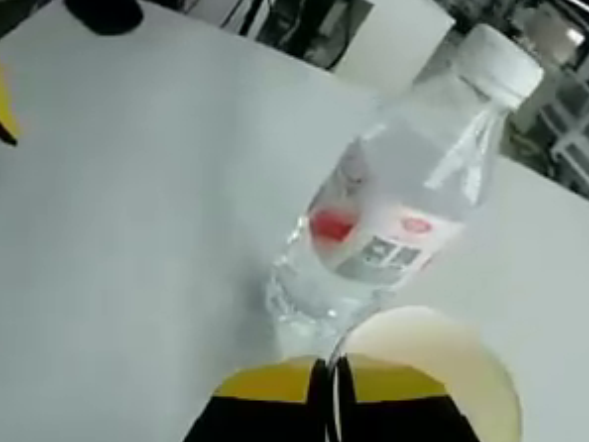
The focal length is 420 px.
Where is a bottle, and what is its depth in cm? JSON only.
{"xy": [407, 183], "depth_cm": 15.3}
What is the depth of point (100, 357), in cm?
15.3
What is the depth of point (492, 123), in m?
0.15
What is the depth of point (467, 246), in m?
0.37
